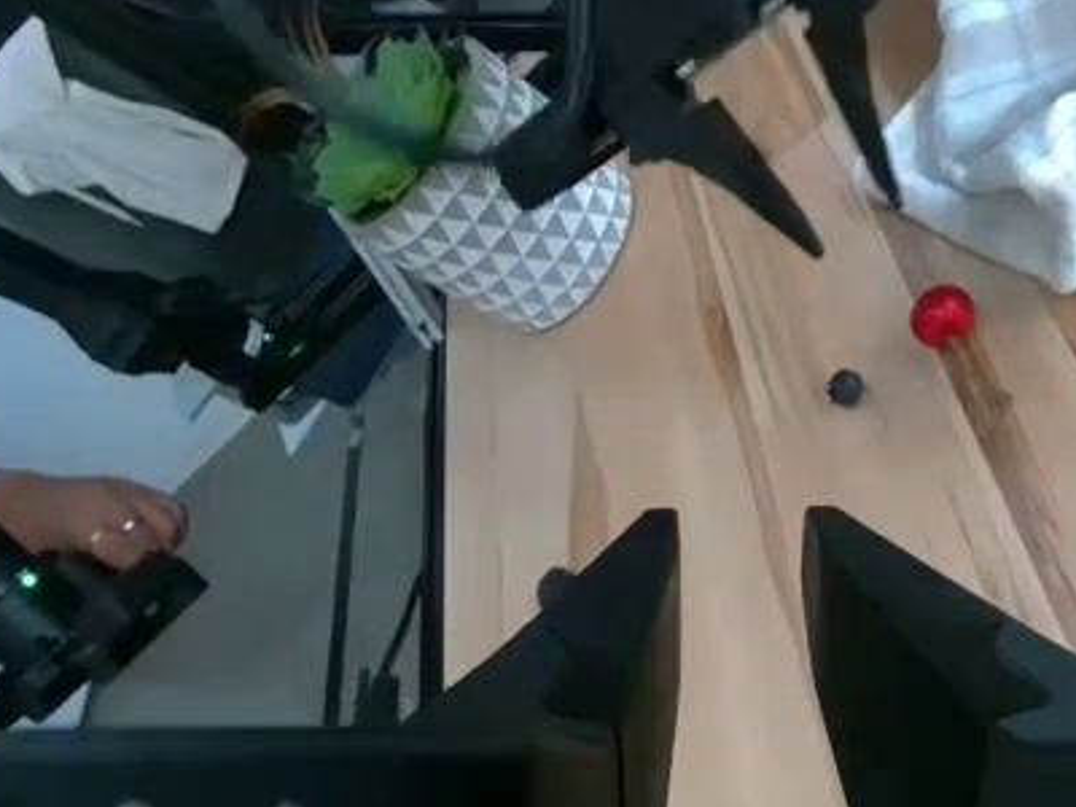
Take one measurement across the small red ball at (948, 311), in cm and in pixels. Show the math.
Real size: about 2.4 cm
Edge pixels: (912, 330), (970, 301)
Size in the image = sqrt((970 - 912)^2 + (330 - 301)^2) = 65 px
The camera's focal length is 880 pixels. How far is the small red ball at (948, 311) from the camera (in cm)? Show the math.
Depth = focal length * real size / size in the image = 880 * 2.4 / 65 = 32.5 cm
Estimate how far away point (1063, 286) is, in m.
0.317
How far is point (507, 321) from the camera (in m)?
0.550
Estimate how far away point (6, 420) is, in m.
2.793
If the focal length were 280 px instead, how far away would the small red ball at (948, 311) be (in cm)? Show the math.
Depth = focal length * real size / size in the image = 280 * 2.4 / 65 = 10.3 cm
